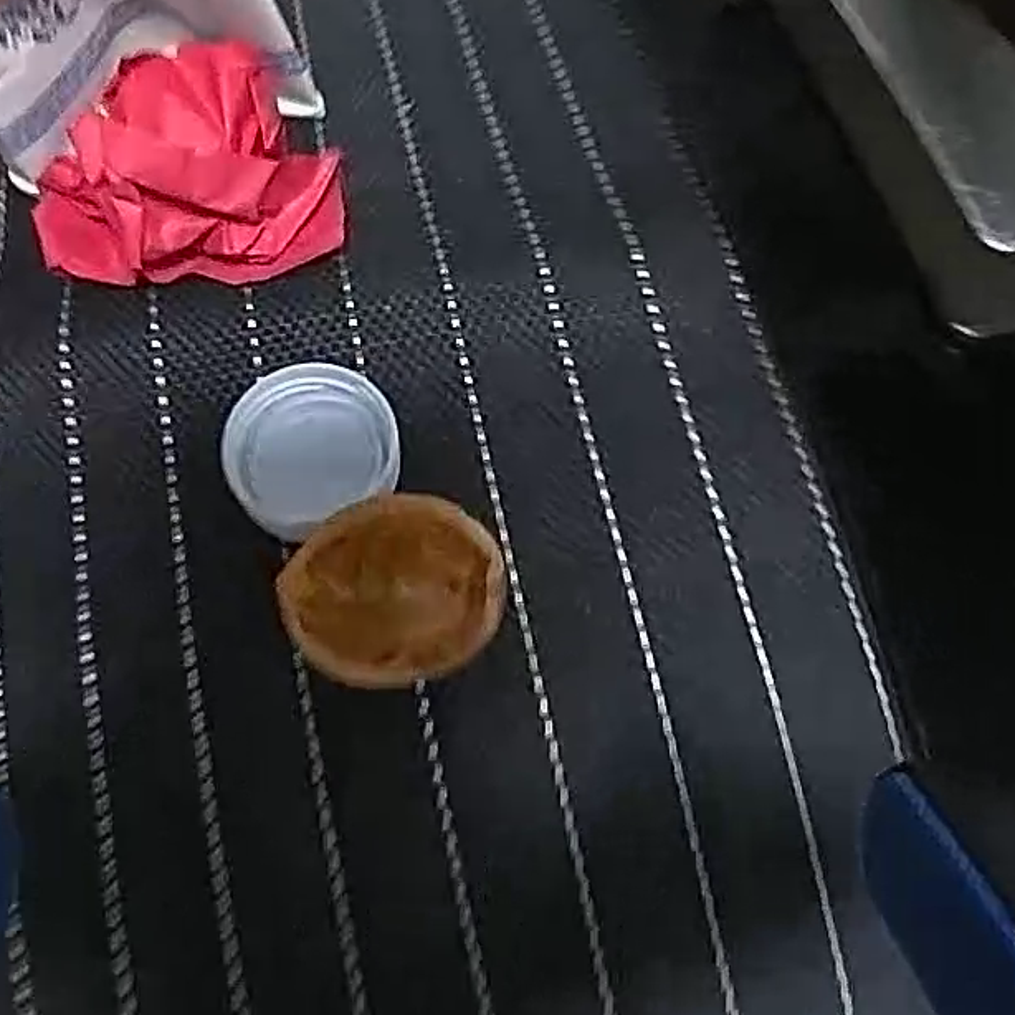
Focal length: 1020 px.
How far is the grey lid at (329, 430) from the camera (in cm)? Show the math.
Actual size ~ 3.3 cm
Opposite edges: (230, 487), (387, 398)
Size in the image = sqrt((387 - 230)**2 + (487 - 398)**2) = 180 px
Distance = focal length * actual size / size in the image = 1020 * 3.3 / 180 = 18.7 cm
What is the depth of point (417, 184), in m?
0.221
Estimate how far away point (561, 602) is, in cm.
18.0
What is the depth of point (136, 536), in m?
0.191
